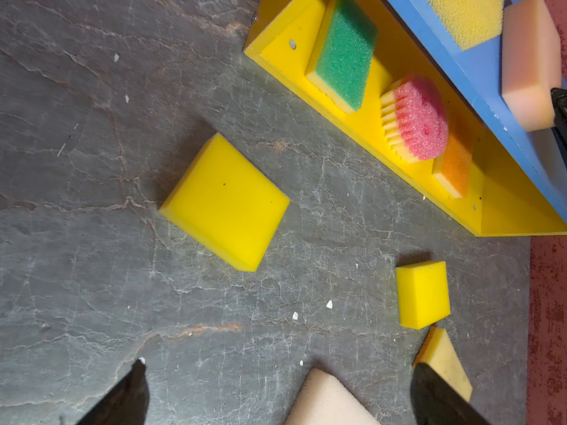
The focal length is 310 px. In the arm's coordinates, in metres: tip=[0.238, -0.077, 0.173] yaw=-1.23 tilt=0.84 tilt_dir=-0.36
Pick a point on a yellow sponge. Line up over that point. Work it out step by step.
Yellow sponge: pixel (224, 200)
Spot straight below the gripper: (142, 308)
Gap right in the image: about 0.048 m
Gap up in the image: about 0.076 m
Image right, in the arm's axes = (cos(yaw), sin(yaw)) = (cos(-1.23), sin(-1.23)) = (0.334, -0.942)
Image up, in the arm's axes = (-sin(yaw), cos(yaw)) = (0.942, 0.334)
Move = gap right * image right + gap up * image up = 0.048 * (0.334, -0.942) + 0.076 * (0.942, 0.334) = (0.088, -0.020) m
Goal = tip + move = (0.238, -0.077) + (0.088, -0.020) = (0.326, -0.097) m
Distance to move = sqrt(0.088^2 + (-0.020)^2) = 0.090 m
Already lined up (within 0.02 m)? 0.090 >= 0.02, so no
